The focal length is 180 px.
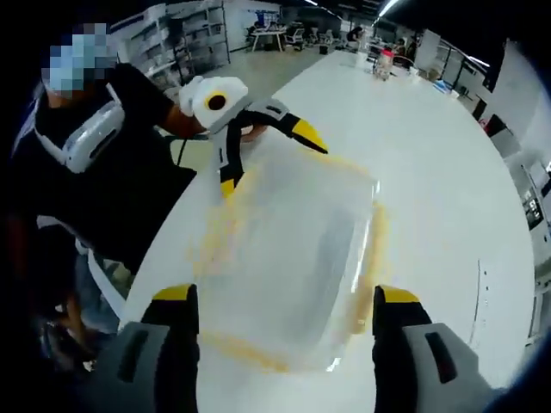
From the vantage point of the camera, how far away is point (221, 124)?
0.208 meters

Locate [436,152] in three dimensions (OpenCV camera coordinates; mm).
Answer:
(384, -145, 324)

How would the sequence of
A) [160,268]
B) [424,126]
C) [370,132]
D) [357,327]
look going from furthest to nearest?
[424,126] > [370,132] > [160,268] > [357,327]

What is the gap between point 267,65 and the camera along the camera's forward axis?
2883 mm

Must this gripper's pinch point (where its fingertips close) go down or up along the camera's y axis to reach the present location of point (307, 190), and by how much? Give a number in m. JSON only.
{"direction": "up", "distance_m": 0.083}

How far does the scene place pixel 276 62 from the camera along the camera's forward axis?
3.038 m

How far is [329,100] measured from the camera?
0.414m

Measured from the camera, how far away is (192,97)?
17.1 cm

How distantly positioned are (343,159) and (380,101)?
363 millimetres

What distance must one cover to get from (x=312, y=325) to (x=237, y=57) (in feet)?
19.106

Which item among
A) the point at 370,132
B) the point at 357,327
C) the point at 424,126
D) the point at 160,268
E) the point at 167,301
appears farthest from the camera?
the point at 424,126

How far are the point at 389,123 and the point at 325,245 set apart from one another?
1.219ft

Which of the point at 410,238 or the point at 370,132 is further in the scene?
the point at 370,132

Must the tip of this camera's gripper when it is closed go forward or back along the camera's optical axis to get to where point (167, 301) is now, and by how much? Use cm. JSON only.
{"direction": "back", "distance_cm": 5.6}

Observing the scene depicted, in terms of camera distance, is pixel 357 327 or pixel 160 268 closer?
pixel 357 327

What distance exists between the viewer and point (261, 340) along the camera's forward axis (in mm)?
159

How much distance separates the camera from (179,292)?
84mm

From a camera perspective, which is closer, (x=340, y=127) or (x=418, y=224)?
(x=418, y=224)

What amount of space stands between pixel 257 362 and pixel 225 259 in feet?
0.430

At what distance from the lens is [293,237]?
221mm

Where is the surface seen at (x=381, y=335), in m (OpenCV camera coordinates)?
(0.047, 0.062, 0.064)

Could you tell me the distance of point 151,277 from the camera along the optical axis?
0.617ft

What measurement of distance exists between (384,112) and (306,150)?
0.309m

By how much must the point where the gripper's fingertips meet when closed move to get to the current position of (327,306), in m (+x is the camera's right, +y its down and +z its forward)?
(0.035, 0.052, 0.050)

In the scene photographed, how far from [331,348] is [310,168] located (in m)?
0.254

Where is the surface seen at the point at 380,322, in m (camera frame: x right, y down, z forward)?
(0.049, 0.059, 0.072)

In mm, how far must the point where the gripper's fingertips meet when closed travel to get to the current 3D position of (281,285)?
72
